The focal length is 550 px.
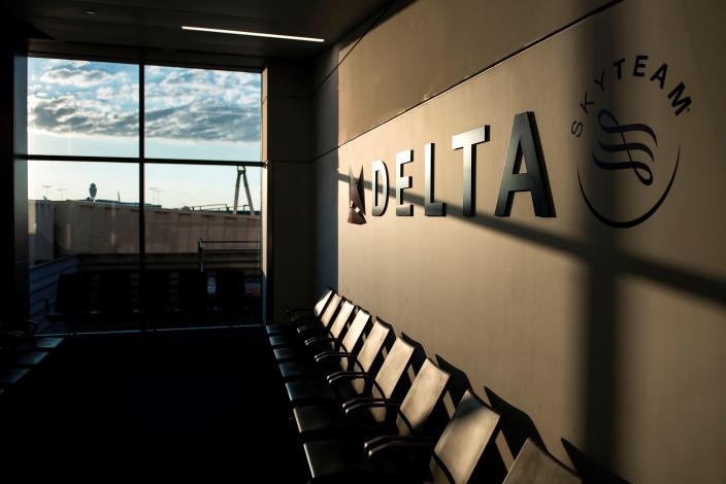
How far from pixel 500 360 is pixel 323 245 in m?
4.45

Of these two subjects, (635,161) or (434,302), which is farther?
(434,302)

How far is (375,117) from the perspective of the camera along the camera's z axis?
4891 millimetres

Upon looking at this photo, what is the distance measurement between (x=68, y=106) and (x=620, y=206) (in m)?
7.33

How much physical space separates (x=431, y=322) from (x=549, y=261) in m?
1.42

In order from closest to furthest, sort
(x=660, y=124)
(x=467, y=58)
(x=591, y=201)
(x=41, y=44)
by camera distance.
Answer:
(x=660, y=124), (x=591, y=201), (x=467, y=58), (x=41, y=44)

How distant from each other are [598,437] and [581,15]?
170cm

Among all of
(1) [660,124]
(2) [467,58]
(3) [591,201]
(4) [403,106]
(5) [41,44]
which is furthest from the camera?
(5) [41,44]

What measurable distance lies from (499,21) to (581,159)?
3.36 ft

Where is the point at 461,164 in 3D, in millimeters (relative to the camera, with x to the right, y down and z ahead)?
(586, -463, 3266)

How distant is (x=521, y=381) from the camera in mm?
2672

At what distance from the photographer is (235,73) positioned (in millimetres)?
7875

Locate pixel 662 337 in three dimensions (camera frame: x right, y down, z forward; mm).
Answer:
(1010, 322, 1852)

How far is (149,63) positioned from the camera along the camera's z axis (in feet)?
24.5

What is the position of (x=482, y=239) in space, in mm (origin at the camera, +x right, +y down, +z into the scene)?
(656, -14, 3025)

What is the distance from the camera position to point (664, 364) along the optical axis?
1.83m

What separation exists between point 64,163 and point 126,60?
1.61 m

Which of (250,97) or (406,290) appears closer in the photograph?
(406,290)

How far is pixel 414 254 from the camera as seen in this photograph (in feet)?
13.3

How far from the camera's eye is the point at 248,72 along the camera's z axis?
25.9 ft

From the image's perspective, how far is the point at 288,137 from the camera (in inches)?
302

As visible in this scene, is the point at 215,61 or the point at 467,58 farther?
the point at 215,61

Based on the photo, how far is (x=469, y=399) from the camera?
267cm
